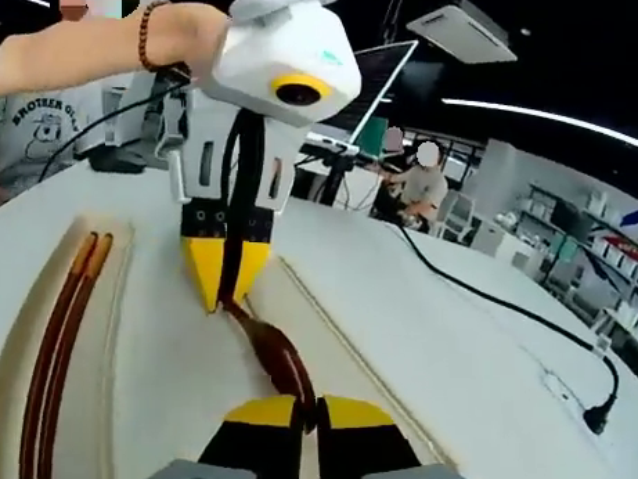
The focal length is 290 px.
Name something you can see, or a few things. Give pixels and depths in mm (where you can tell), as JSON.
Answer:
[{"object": "spoon", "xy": [277, 355], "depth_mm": 133}, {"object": "cable", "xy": [500, 302]}, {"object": "chopsticks", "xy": [60, 375]}]

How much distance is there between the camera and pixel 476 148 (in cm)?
515.3

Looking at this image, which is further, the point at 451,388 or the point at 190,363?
the point at 451,388

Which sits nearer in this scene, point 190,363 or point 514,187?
point 190,363

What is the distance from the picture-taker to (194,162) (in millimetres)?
147

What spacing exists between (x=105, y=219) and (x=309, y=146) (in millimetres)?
341

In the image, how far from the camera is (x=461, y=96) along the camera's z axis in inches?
158.85

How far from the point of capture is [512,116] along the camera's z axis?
3.96 m

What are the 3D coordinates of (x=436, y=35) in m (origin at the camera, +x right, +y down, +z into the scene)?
(1.267, -2.233, 2.399)

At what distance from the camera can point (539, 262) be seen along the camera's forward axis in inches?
119.85

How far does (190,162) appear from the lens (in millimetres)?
145

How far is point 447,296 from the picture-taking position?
35.1 cm

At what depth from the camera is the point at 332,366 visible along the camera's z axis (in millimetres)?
167

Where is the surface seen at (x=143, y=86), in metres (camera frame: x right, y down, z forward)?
(-2.593, -2.373, 3.372)

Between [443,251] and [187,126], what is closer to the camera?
[187,126]

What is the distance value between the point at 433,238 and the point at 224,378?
639 mm

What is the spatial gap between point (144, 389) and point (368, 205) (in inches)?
79.95

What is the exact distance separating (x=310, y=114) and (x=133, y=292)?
0.511 ft
